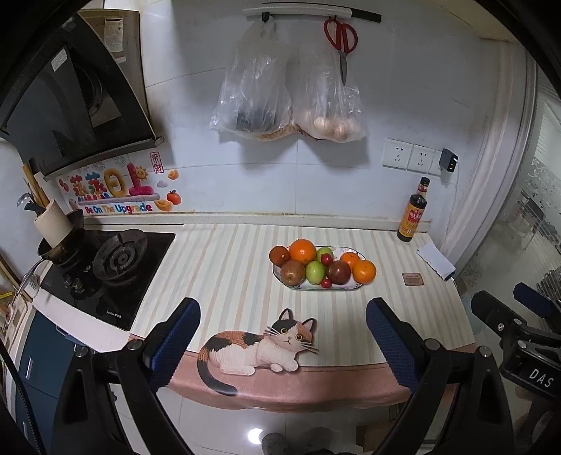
If a detector's box for the brown pear-like fruit at column 293, row 272 landed squarely on the dark sauce bottle at column 414, row 212, is the box displaced to the left or right of where it belongs?
Right.
Counting pixel columns from the left edge, does the brown pear-like fruit at column 293, row 272 sit in a higher-numbered column than the dark sauce bottle at column 414, row 212?
No.
